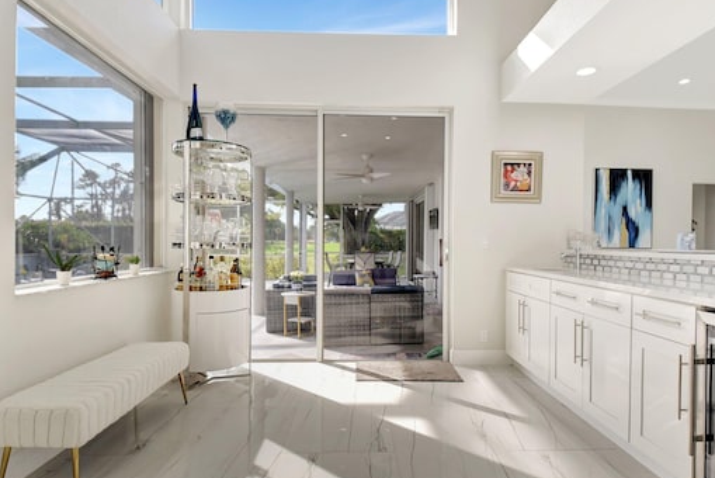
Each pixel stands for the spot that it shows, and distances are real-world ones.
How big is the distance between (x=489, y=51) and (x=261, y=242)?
2.83 m

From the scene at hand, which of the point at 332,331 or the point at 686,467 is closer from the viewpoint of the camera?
the point at 686,467

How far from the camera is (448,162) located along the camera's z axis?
13.5 feet

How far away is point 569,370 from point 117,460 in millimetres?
2720

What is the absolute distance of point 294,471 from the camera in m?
2.17

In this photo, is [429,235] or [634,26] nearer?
[634,26]

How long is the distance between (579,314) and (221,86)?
3.46 meters

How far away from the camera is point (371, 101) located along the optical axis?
13.0ft

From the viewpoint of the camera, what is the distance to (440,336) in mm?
4693

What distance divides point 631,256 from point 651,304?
104cm

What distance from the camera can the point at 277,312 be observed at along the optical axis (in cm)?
464

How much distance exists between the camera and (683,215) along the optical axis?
470 cm

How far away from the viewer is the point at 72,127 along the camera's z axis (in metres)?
2.77

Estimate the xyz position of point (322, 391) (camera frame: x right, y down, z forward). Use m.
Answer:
(-0.26, 1.17, 3.33)

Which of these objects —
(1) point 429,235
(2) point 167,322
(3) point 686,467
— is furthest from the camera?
(1) point 429,235

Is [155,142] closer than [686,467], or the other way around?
[686,467]

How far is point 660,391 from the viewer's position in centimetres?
198

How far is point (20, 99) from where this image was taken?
2340 mm

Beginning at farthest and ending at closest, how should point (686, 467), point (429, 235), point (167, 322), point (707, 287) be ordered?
point (429, 235)
point (167, 322)
point (707, 287)
point (686, 467)

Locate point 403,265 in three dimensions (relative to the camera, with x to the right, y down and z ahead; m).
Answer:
(0.51, 0.28, 4.71)

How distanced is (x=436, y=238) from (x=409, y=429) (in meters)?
2.21

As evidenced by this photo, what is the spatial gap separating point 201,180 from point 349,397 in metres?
2.13

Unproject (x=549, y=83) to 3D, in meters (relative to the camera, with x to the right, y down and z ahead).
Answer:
(1.56, -1.26, 3.45)
